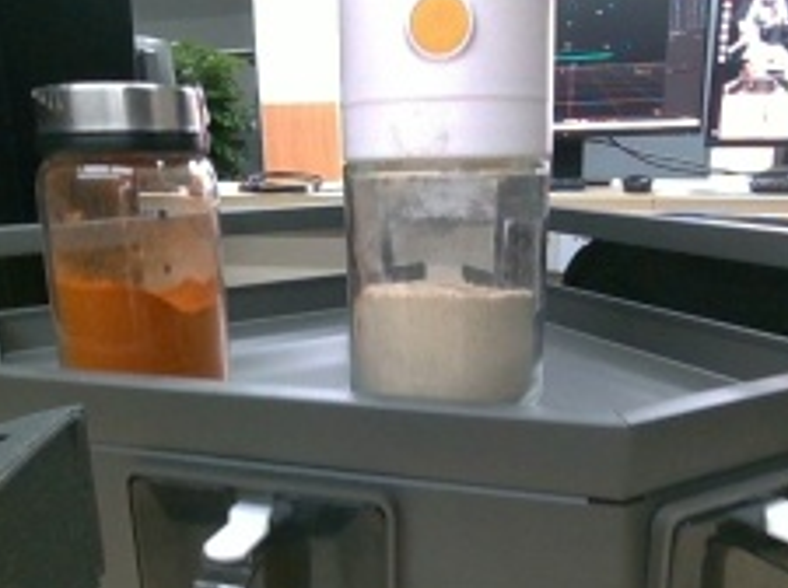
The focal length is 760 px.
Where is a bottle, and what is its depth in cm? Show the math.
Pixel: (127, 183)
Edge pixels: (45, 238), (220, 224)
Apparent span = √((220 - 45)² + (238 - 224)²) = 176 px
Real span ≈ 6.1 cm
Distance = focal length · real span / apparent span = 760 · 6.1 / 176 = 26.3 cm
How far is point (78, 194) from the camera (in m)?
0.258
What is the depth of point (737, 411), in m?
0.198
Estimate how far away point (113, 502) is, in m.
0.235
